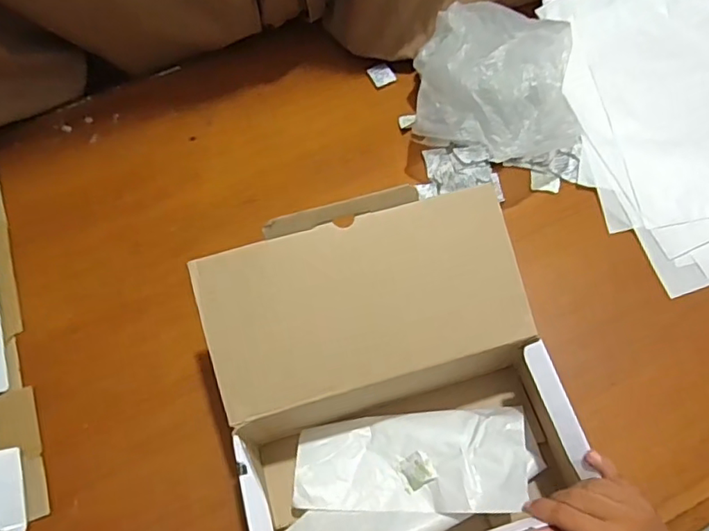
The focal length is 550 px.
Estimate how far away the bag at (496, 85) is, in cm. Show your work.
Edges: (495, 3), (495, 164)
True size ≈ 18.7 cm
Size in pixels = 164 − 3 = 161 px
Distance from the camera = focal length × true size ÷ size in pixels = 550 × 18.7 ÷ 161 = 63.9 cm
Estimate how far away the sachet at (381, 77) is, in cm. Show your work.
Edges: (370, 81), (392, 71)
True size ≈ 3.2 cm
Size in pixels = √((392 − 370)² + (81 − 71)²) = 24 px
Distance from the camera = focal length × true size ÷ size in pixels = 550 × 3.2 ÷ 24 = 73.3 cm
